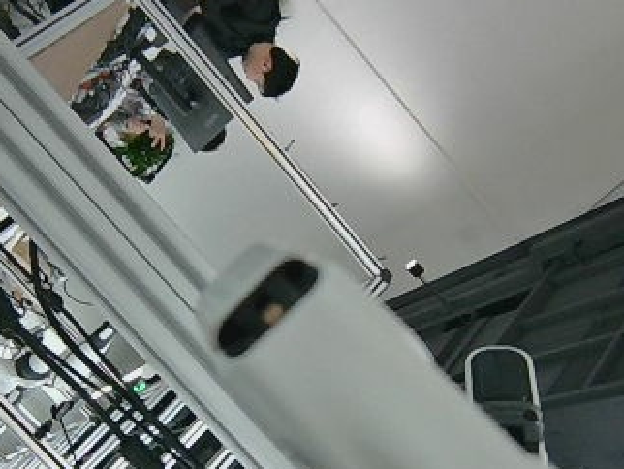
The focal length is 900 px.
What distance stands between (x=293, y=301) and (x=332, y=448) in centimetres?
2.3

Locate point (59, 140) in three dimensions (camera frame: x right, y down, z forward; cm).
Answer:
(-13.9, -5.1, 49.7)

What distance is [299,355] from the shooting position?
132 mm

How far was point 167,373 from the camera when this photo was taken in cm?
50.2

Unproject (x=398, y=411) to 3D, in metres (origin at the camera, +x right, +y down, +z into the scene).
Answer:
(0.012, 0.025, 0.128)

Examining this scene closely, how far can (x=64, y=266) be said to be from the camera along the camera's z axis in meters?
0.500

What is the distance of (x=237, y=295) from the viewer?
13.9 cm

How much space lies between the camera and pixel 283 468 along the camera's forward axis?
50.5 centimetres

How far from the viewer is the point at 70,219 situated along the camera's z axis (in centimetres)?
48.7

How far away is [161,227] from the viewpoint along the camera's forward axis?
510 mm

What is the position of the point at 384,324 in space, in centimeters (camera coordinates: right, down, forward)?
(1.1, 1.4, 13.7)

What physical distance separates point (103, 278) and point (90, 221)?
0.031m

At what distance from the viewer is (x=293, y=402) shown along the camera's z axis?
0.132 metres

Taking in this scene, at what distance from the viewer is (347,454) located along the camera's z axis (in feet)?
0.422
